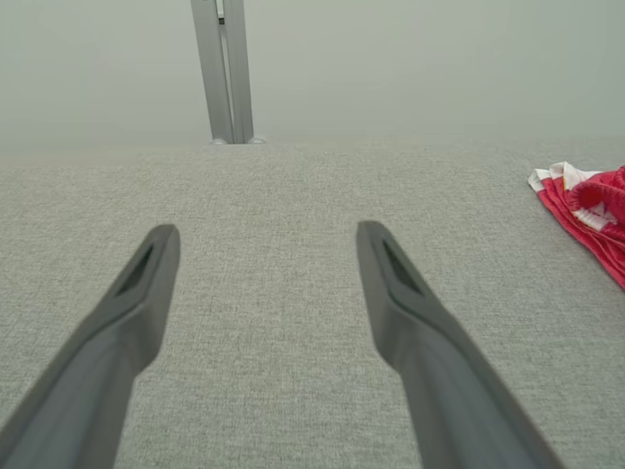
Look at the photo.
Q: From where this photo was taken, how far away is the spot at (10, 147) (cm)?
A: About 75.0 centimetres.
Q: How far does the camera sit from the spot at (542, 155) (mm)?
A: Somewhere near 413 millimetres.
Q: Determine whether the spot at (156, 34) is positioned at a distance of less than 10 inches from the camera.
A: No.
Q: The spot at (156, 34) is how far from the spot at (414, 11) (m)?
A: Roughly 0.387 metres.
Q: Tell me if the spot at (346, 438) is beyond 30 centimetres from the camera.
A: No.
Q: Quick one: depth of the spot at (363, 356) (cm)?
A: The depth is 23.2 centimetres.
